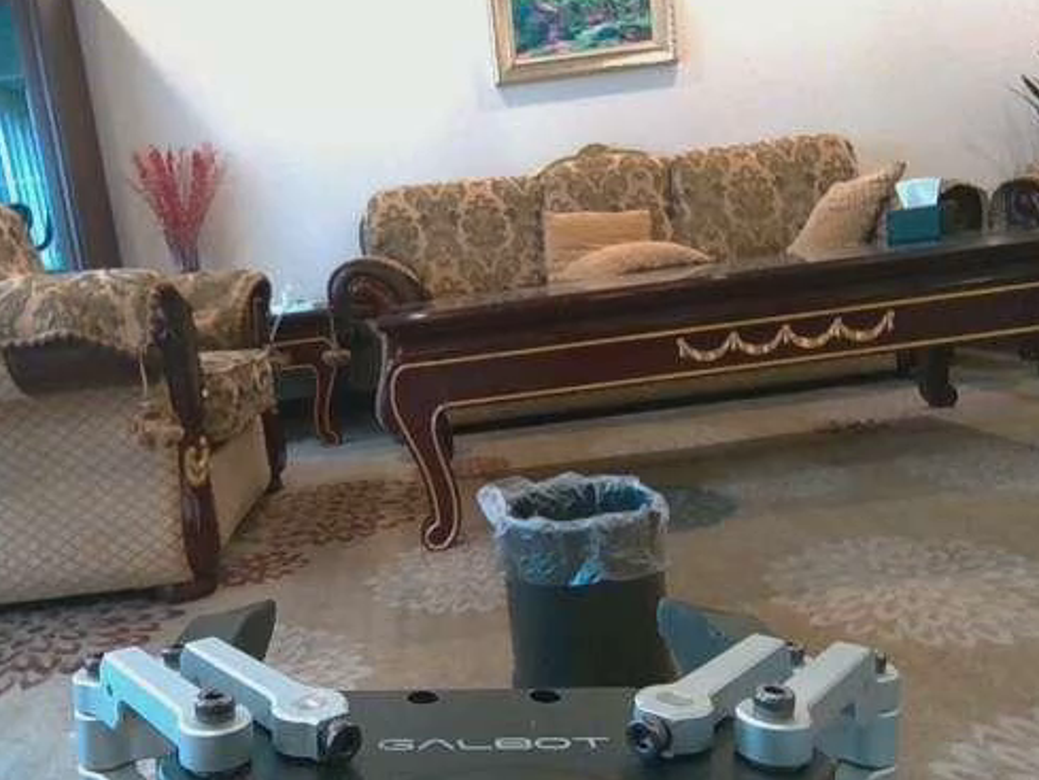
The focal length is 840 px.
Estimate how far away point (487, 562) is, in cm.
171.3
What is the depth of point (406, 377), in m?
1.76
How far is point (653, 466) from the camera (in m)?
2.27
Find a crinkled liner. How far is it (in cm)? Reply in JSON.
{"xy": [572, 530], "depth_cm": 102.8}
